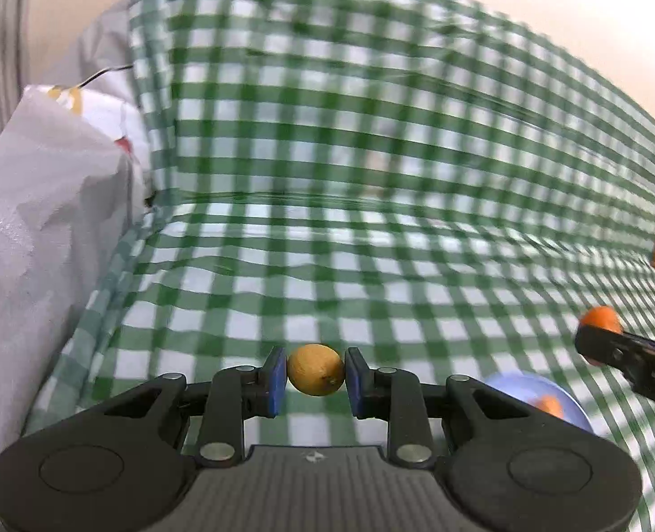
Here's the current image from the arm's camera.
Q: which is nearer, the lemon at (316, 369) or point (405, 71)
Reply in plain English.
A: The lemon at (316, 369) is nearer the lens.
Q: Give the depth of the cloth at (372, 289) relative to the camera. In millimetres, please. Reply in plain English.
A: About 411 millimeters.
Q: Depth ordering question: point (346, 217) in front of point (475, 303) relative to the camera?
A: no
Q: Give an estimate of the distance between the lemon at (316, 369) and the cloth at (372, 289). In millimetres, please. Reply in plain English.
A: About 281 millimeters, straight-line.
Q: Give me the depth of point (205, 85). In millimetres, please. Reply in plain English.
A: About 416 millimeters from the camera.
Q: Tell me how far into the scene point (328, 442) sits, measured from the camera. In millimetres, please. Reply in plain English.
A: It's 254 millimeters away.
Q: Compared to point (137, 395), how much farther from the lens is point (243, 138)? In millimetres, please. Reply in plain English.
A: I'd say 392 millimeters.
